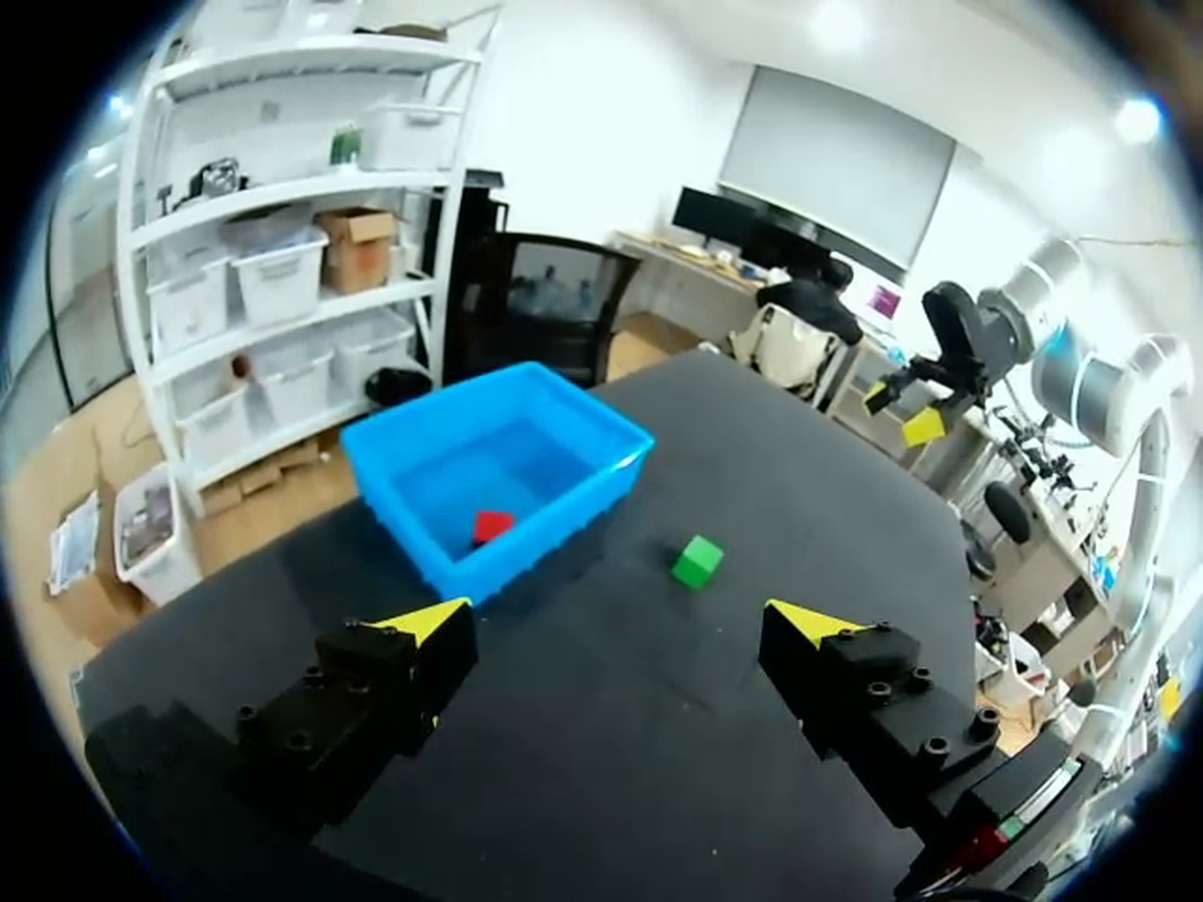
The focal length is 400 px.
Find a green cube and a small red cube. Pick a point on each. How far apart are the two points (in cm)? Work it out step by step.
Green cube: at (696, 568), depth ≈ 32.4 cm
Small red cube: at (491, 517), depth ≈ 29.4 cm
Gap in the image plane ≈ 17.1 cm
Depth gap = 32.4 − 29.4 = 3.0 cm
Distance = √(gap in the image plane² + depth gap²) = √(17.1² + 3.0²) = 17.4 cm
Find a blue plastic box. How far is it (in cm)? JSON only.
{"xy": [519, 442], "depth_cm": 41.8}
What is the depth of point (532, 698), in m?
0.22
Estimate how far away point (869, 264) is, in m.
2.49
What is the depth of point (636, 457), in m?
0.34
